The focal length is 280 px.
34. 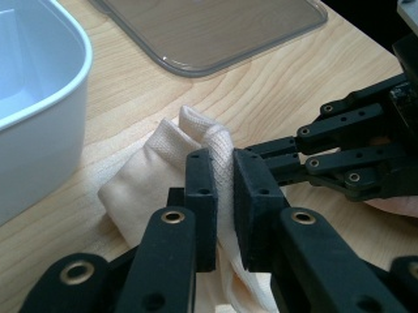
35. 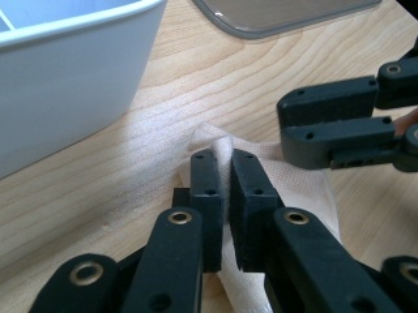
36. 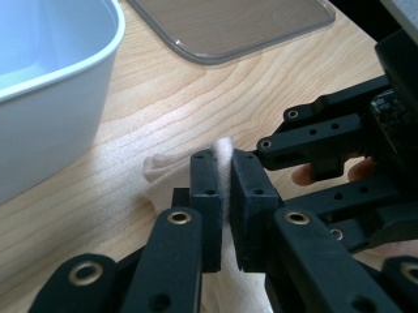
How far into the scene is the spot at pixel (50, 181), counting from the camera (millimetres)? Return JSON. {"estimate_mm": 142}
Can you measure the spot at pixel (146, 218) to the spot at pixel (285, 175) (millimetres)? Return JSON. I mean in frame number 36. {"estimate_mm": 111}
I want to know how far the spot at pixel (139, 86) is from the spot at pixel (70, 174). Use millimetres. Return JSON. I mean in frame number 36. {"estimate_mm": 83}
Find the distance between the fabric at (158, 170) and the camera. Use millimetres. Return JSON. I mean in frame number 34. {"estimate_mm": 113}
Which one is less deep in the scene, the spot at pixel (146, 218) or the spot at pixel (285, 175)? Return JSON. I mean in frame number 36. {"estimate": "spot at pixel (146, 218)"}
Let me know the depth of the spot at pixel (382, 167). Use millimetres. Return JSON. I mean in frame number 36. {"estimate_mm": 132}
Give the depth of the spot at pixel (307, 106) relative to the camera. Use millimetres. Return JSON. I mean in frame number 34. {"estimate_mm": 283}
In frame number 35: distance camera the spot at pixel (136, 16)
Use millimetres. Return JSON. {"estimate_mm": 85}
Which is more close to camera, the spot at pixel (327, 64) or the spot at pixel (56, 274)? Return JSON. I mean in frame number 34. {"estimate": "spot at pixel (56, 274)"}
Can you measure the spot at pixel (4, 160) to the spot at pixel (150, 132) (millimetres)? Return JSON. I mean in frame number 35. {"estimate_mm": 73}
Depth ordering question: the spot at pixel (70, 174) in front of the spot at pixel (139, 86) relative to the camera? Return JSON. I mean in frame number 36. {"estimate": true}
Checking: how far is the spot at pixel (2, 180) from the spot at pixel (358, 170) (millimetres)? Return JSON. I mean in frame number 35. {"estimate_mm": 221}
